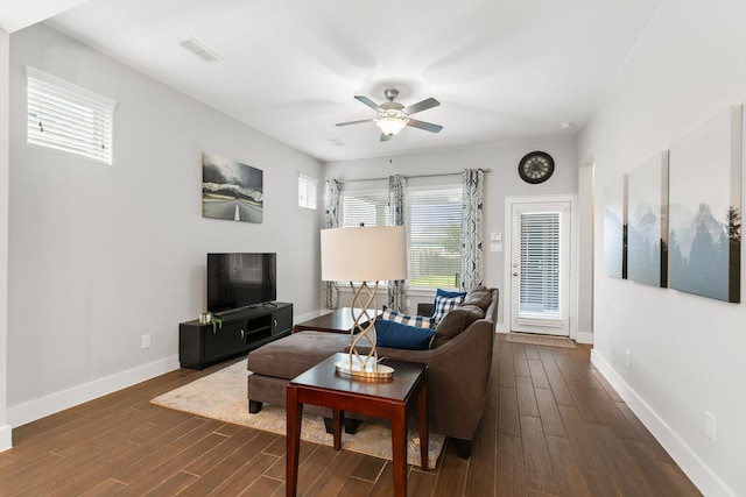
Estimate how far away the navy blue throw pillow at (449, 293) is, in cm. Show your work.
Opposite edges: (435, 292), (465, 295)
Physical span ≈ 34.3 cm
Span in the image = sqrt((465 - 435)^2 + (295 - 292)^2) = 30 px
Focal length ≈ 370 px
Distance from the camera = focal length * physical span / span in the image = 370 * 34.3 / 30 = 423.0 cm
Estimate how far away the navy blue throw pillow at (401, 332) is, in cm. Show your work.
Opposite edges: (374, 326), (432, 338)
Physical span ≈ 37.9 cm
Span in the image = sqrt((432 - 374)^2 + (338 - 326)^2) = 59 px
Distance from the camera = focal length * physical span / span in the image = 370 * 37.9 / 59 = 237.7 cm
